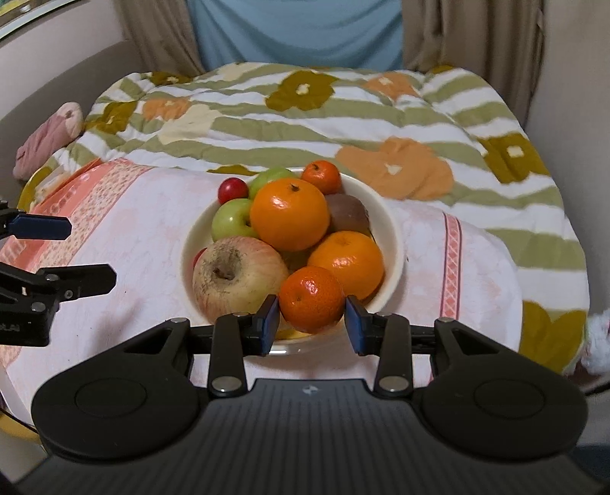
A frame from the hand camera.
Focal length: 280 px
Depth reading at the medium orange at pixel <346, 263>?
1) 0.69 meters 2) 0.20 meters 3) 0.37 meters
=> 2
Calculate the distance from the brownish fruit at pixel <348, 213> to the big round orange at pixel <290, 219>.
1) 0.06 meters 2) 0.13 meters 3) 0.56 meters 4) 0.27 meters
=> 1
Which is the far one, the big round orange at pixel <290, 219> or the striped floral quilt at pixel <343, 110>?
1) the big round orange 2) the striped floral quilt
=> 2
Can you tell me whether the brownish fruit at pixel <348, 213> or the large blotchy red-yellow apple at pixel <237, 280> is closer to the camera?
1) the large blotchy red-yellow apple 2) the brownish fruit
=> 1
